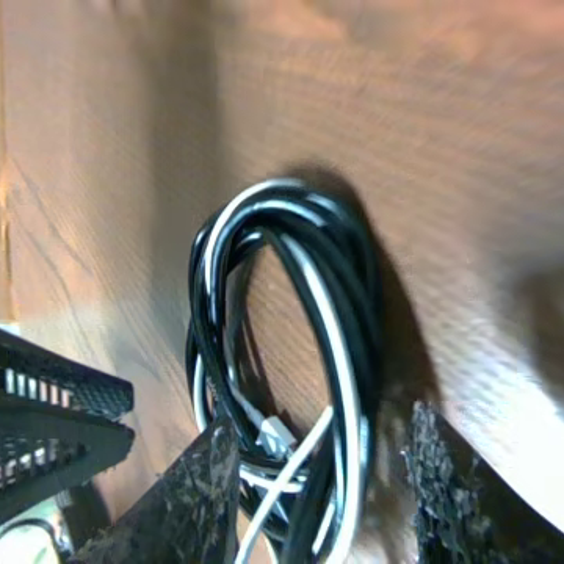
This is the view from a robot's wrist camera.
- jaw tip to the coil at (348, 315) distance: 4.4 centimetres
